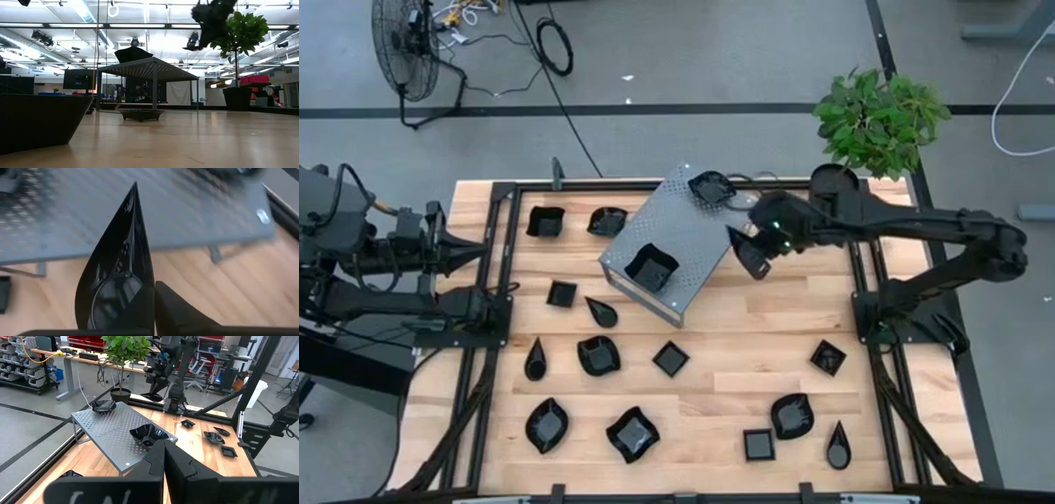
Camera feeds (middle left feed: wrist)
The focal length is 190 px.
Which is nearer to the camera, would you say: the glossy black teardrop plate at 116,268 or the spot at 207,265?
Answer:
the glossy black teardrop plate at 116,268
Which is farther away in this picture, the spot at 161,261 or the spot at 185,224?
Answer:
the spot at 161,261
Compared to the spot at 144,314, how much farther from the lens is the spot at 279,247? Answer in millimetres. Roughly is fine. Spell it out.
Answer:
two hundred sixty-four millimetres
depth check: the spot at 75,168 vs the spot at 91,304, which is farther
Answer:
the spot at 75,168
